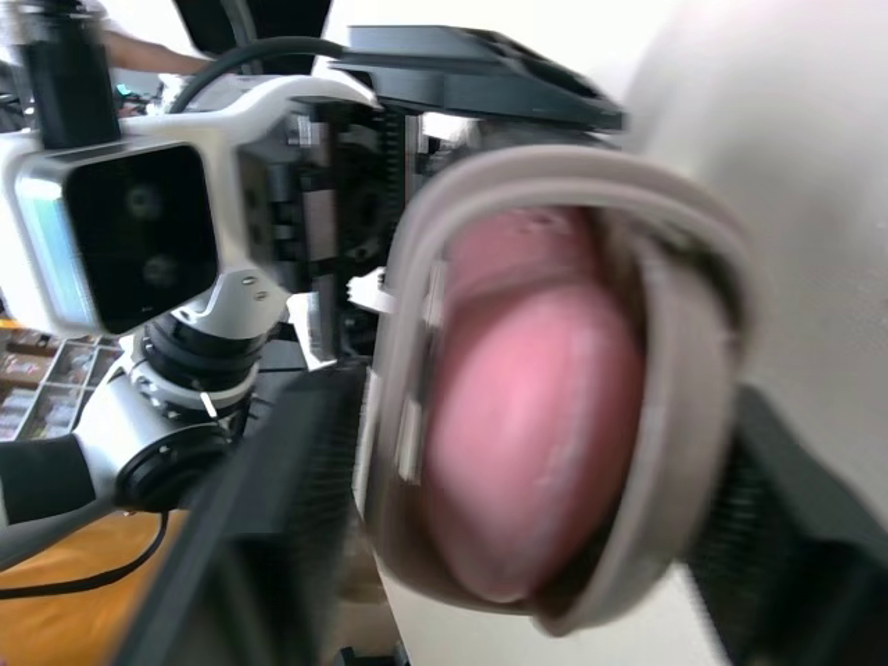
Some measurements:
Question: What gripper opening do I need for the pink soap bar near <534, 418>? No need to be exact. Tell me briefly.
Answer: I'd say 3 cm.

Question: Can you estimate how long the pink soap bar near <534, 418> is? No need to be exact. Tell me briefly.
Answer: Probably 5 cm.

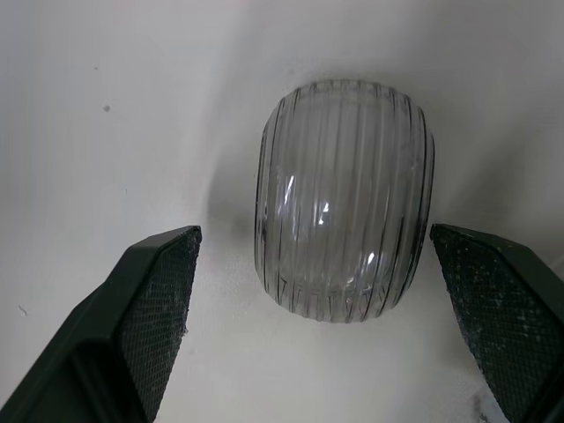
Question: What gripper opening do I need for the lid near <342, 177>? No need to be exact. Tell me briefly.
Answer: I'd say 4 cm.

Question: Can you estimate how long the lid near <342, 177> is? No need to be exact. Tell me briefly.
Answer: Probably 6 cm.

